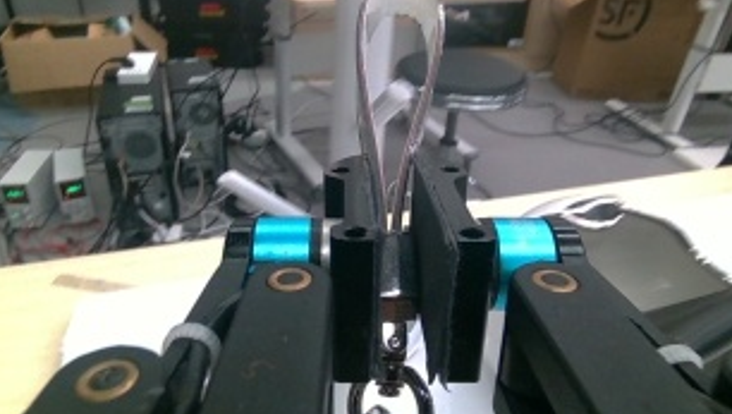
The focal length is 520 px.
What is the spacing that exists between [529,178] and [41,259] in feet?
5.156

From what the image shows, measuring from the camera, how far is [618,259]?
1.094ft

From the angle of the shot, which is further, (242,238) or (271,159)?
(271,159)

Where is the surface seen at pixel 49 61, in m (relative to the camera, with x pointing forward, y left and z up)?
(1.977, 1.252, 0.576)

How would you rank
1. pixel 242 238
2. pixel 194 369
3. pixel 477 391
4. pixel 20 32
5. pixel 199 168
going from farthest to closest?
pixel 20 32 → pixel 199 168 → pixel 477 391 → pixel 242 238 → pixel 194 369

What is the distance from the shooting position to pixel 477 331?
0.287 feet

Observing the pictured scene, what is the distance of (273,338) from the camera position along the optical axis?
0.204 feet

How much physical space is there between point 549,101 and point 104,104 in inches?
78.93

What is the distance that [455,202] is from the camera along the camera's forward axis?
0.094 meters

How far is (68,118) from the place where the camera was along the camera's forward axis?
2.067 m

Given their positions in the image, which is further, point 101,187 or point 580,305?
point 101,187

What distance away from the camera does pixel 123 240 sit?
1.396 m

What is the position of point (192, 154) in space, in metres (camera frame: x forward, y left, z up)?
(1.597, 0.542, 0.164)

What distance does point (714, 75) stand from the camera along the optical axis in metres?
2.074

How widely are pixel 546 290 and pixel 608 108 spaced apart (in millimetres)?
2722

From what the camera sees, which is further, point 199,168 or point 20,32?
point 20,32

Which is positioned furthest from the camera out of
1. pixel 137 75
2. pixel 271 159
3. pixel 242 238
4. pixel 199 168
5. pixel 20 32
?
pixel 20 32

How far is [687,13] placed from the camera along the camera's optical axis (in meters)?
2.394

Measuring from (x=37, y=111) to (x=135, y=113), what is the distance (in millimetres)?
1120

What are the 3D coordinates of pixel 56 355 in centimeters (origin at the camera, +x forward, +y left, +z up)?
(33.8, 20.7, -9.9)

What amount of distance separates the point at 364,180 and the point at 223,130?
1605 mm

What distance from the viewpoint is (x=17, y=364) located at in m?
0.329

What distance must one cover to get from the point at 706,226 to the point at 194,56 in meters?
2.478
